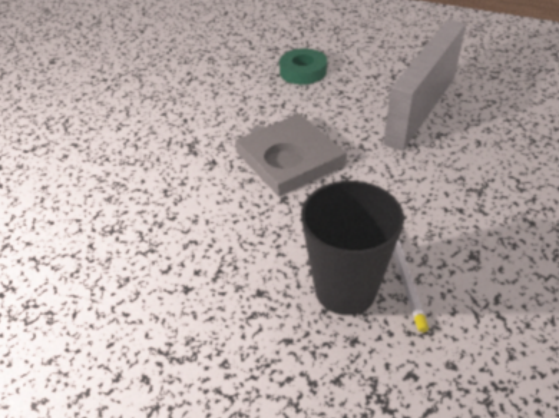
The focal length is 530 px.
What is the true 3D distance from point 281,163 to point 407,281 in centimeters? 21.2
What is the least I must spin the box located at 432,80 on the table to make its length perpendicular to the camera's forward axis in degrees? 59
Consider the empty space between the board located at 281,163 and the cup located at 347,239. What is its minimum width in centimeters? 11.2
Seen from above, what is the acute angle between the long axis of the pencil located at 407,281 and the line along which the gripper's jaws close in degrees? 85
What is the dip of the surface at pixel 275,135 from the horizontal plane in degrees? 0
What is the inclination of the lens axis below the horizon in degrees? 45
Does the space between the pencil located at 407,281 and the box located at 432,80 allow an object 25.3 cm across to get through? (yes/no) no
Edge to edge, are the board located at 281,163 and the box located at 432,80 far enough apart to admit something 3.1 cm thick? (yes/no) yes
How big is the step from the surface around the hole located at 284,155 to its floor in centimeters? 1.2
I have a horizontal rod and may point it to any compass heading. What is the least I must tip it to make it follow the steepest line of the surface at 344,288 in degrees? 83
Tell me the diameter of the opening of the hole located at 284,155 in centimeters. 4.7
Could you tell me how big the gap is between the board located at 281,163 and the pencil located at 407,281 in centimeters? 9.2
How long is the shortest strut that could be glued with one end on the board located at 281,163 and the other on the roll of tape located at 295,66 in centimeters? 9.6
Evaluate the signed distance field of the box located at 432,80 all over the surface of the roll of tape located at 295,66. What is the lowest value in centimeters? 13.6
